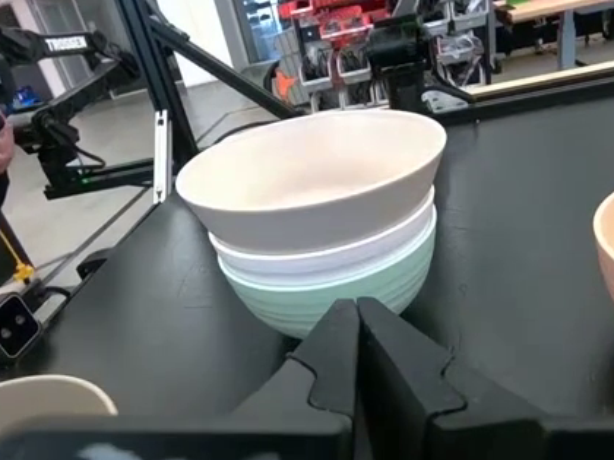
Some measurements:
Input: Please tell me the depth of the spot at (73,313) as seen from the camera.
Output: about 45 cm
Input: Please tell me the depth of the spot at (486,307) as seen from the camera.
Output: about 32 cm
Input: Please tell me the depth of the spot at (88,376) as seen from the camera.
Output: about 36 cm
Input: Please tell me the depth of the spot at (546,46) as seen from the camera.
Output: about 349 cm
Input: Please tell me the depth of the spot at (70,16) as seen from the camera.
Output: about 457 cm
